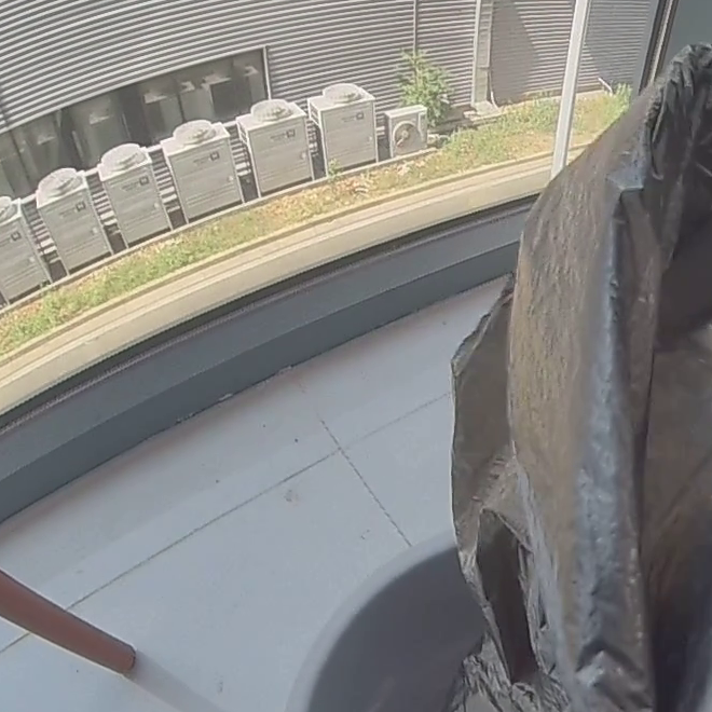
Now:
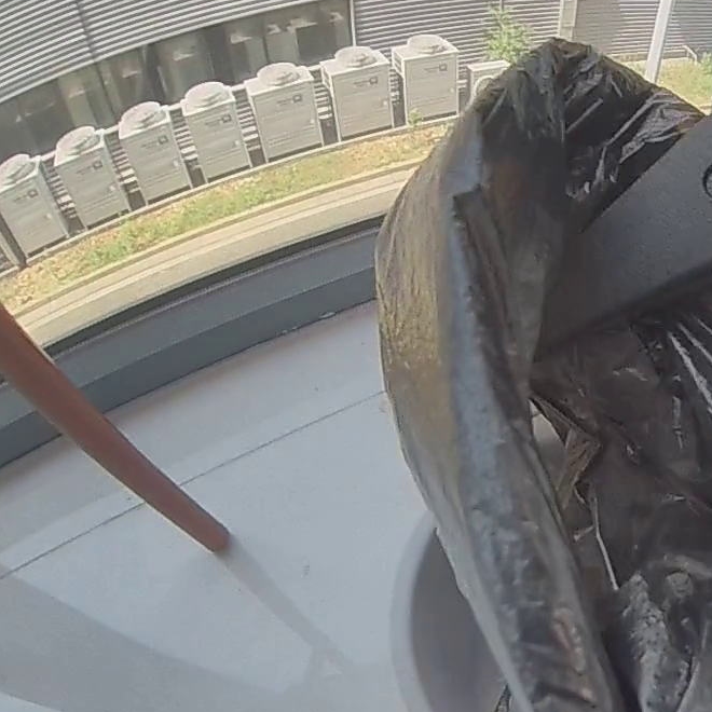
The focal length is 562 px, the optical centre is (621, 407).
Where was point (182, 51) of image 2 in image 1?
[97, 114]
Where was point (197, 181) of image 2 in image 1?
[118, 247]
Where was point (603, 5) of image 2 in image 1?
[516, 43]
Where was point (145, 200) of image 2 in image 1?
[65, 269]
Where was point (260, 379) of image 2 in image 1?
[186, 457]
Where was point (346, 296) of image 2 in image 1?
[272, 363]
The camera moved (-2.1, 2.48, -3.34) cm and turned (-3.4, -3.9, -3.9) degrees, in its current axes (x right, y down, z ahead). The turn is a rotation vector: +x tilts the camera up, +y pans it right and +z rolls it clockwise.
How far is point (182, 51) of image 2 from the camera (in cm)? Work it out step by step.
In image 1: (97, 114)
Lens distortion: too large to triangulate
Depth by eye: about 39.7 cm
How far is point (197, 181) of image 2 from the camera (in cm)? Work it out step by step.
In image 1: (118, 247)
Lens distortion: too large to triangulate
Depth by eye: about 49.9 cm
